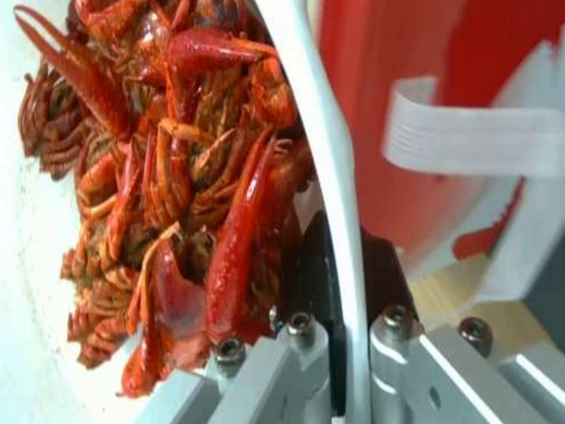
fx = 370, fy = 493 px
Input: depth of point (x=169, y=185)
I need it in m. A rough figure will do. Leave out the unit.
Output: 0.13
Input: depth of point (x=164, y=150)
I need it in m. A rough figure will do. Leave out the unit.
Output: 0.12
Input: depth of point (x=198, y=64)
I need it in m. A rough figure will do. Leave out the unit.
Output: 0.12
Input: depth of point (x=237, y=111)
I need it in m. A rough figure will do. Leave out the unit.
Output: 0.12
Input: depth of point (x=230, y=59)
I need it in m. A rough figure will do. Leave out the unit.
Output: 0.12
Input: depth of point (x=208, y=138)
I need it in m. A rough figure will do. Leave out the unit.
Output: 0.12
